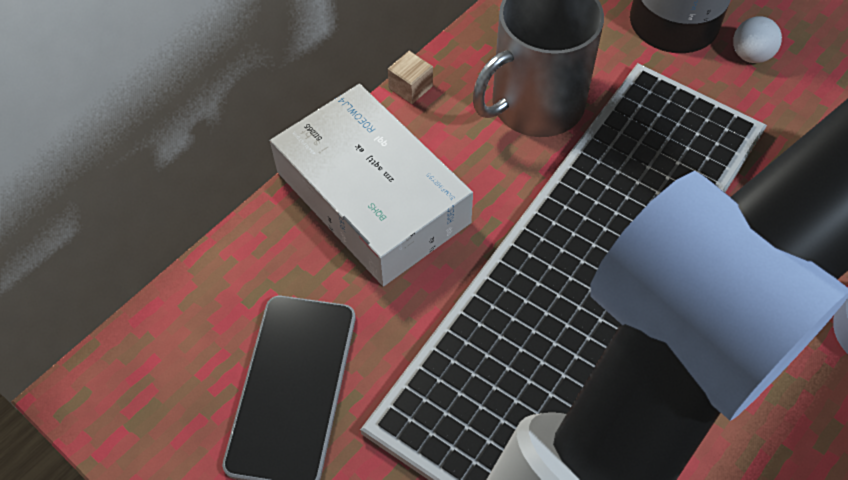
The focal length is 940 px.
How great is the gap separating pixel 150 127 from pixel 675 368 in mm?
1009

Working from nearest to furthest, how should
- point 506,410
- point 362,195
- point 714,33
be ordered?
point 506,410 → point 362,195 → point 714,33

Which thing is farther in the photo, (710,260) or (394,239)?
(394,239)

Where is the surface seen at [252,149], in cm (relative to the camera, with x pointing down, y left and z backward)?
(-13.4, 25.3, -139.2)

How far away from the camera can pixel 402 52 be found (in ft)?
5.158

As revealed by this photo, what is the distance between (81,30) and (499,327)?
1.904 feet

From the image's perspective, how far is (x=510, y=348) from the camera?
2.387 ft

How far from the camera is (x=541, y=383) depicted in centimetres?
71.2

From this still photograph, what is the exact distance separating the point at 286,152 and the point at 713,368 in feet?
1.843

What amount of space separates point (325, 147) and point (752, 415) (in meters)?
0.400

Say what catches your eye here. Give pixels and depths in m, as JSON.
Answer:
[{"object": "mug", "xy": [541, 76], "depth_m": 0.785}, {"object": "phone", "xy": [290, 391], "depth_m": 0.720}]

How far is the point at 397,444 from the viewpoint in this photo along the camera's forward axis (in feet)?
2.269

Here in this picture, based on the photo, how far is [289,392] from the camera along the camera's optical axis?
0.720m

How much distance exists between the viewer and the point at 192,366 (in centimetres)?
74.0

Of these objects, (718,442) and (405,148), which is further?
(405,148)

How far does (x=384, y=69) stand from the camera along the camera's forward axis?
1559 millimetres

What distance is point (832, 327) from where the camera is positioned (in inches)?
29.65

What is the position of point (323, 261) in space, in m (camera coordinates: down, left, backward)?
(0.018, 0.084, -0.789)
